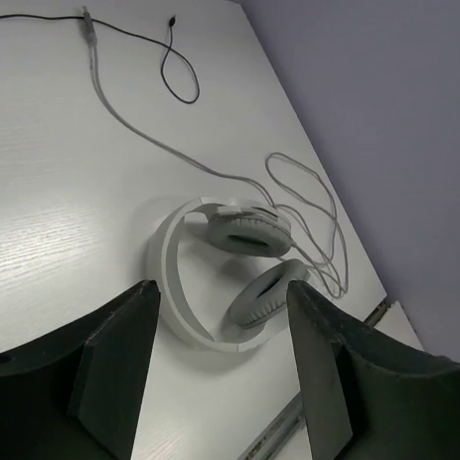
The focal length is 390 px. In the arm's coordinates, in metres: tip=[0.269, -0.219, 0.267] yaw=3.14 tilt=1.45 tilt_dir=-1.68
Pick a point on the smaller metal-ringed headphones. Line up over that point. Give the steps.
Smaller metal-ringed headphones: at (243, 228)
Where the gripper would land: (28, 384)
Offset right in the picture ≈ 0.177 m
Offset up in the picture ≈ 0.187 m
Picture right, in the arm's axes = (cos(yaw), sin(yaw)) = (cos(3.14), sin(3.14)) = (-1.000, 0.002)
Picture up, in the arm's axes = (-sin(yaw), cos(yaw)) = (-0.002, -1.000)
Move = offset right × picture right + offset up × picture up = 0.177 × (-1.000, 0.002) + 0.187 × (-0.002, -1.000) = (-0.177, -0.187) m
Target = tip + move = (0.269, -0.219) + (-0.177, -0.187) = (0.092, -0.406) m
Length of the move = √((-0.177)² + (-0.187)²) = 0.257 m
Lined up already (within 0.02 m)? 0.257 ≥ 0.02, so no
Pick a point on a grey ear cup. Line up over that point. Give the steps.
Grey ear cup: at (260, 300)
Where the gripper would land: (28, 384)
Offset right in the picture ≈ 0.211 m
Offset up in the picture ≈ 0.108 m
Picture right, in the arm's axes = (cos(yaw), sin(yaw)) = (cos(3.14), sin(3.14)) = (-1.000, 0.002)
Picture up, in the arm's axes = (-sin(yaw), cos(yaw)) = (-0.002, -1.000)
Move = offset right × picture right + offset up × picture up = 0.211 × (-1.000, 0.002) + 0.108 × (-0.002, -1.000) = (-0.211, -0.108) m
Target = tip + move = (0.269, -0.219) + (-0.211, -0.108) = (0.058, -0.327) m
Length of the move = √((-0.211)² + (-0.108)²) = 0.237 m
Lined up already (within 0.02 m)? 0.237 ≥ 0.02, so no
